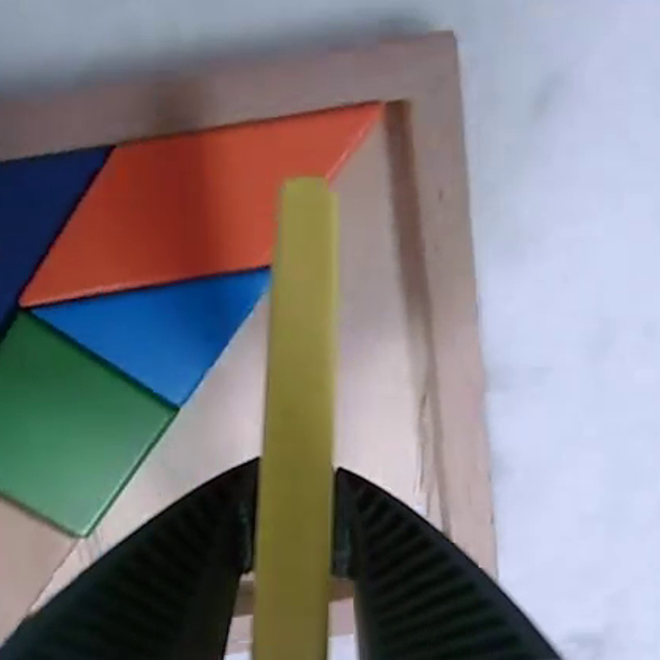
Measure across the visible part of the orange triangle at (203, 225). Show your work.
Physical size ≈ 2.7 cm
Opposite edges: (189, 133), (212, 275)
Apparent size = √((212 - 189)² + (275 - 133)²) = 144 px
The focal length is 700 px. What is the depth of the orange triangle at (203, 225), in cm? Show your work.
Distance from the camera = focal length · physical size / apparent size = 700 · 2.7 / 144 = 13.1 cm
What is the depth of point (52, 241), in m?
0.14
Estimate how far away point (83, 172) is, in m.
0.13
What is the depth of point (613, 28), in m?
0.14
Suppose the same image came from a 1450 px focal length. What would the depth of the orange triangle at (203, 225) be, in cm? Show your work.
Distance from the camera = focal length · physical size / apparent size = 1450 · 2.7 / 144 = 27.2 cm
